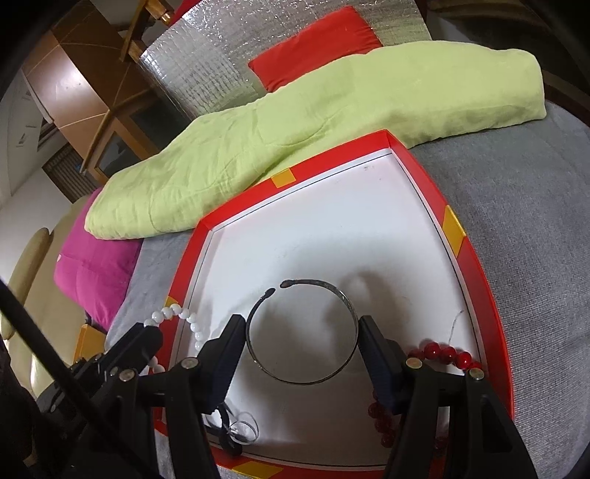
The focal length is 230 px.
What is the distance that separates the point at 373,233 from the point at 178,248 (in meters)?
0.321

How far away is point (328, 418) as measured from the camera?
0.344ft

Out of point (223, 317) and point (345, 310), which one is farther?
point (223, 317)

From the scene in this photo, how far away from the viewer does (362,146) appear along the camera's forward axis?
206 mm

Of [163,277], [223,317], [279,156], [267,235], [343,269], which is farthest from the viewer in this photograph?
[163,277]

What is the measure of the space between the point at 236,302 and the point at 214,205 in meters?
0.158

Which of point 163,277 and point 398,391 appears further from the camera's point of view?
point 163,277

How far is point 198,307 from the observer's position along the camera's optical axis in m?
0.222

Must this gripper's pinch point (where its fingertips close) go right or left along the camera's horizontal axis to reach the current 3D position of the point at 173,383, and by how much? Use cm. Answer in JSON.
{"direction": "left", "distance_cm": 4.4}

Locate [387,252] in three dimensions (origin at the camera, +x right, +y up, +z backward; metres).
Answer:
(0.061, 0.005, -0.148)

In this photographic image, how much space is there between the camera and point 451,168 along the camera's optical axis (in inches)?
6.46

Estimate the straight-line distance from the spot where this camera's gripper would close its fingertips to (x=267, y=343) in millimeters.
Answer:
42

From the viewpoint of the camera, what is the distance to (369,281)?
143mm

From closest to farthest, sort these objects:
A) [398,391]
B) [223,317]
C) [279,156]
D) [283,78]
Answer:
[398,391] < [223,317] < [279,156] < [283,78]

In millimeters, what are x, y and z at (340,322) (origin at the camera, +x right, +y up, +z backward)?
(26, -39, -136)

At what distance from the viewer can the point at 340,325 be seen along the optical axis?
135 mm

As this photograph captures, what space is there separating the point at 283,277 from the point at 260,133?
18.6 centimetres

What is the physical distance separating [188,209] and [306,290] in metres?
0.231

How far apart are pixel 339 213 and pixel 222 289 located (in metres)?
0.135

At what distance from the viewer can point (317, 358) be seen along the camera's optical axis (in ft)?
0.427

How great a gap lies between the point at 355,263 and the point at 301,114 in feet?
0.636

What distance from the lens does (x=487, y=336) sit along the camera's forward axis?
7.8cm

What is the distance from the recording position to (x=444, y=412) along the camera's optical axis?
0.077m

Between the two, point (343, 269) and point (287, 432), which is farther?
point (343, 269)

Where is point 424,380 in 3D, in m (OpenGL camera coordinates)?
(0.045, -0.044, -0.064)

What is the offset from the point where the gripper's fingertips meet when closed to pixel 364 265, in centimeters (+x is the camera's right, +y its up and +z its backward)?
(4.4, 3.2, -2.3)

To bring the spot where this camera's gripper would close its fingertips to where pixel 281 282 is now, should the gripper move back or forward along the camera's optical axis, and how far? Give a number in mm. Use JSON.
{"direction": "forward", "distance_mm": 49}
